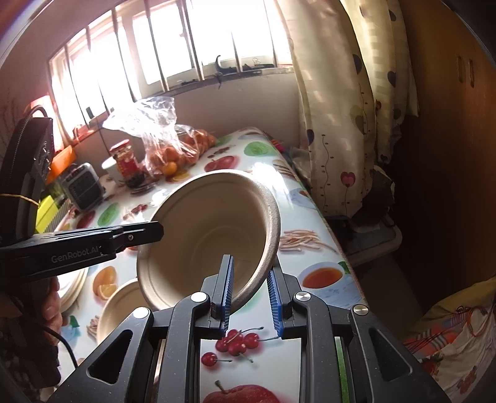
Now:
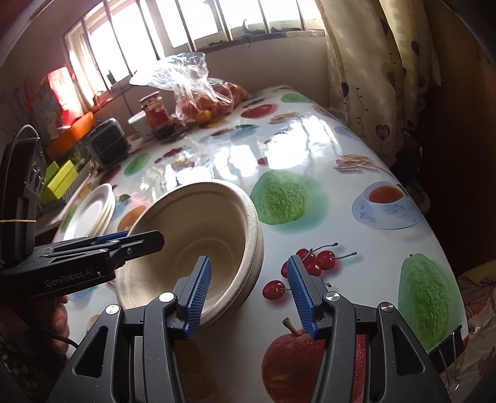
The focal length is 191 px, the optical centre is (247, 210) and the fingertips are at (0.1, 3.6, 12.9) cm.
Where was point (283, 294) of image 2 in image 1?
[215, 363]
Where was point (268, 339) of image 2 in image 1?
[205, 392]
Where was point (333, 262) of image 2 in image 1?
[257, 343]
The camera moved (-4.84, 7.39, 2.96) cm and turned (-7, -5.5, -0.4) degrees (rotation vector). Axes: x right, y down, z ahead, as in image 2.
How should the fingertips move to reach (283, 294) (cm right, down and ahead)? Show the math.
Match in image 1: (215, 363)
Lens distortion: too large to triangulate
Estimated depth ≈ 14.5 cm
Right of the camera ≈ 3.0 cm
Down from the camera ≈ 6.9 cm
Offset = (right, down, depth) - fingertips = (3.0, 6.9, 14.5) - (0.1, 3.6, 12.9) = (2.9, 3.3, 1.6) cm
If I closed now, would that point be between the fingertips? no
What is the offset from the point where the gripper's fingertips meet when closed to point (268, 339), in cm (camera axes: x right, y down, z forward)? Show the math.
Match in image 1: (205, 392)
Lens distortion: too large to triangulate
Estimated depth ≈ 12.3 cm
Right of the camera ≈ 1.6 cm
Down from the camera ≈ 10.0 cm
Offset = (right, down, depth) - fingertips = (1.6, 10.0, 12.3) - (0.1, 3.6, 12.9) = (1.5, 6.4, -0.6) cm
If I closed now, would that point be between the fingertips? no
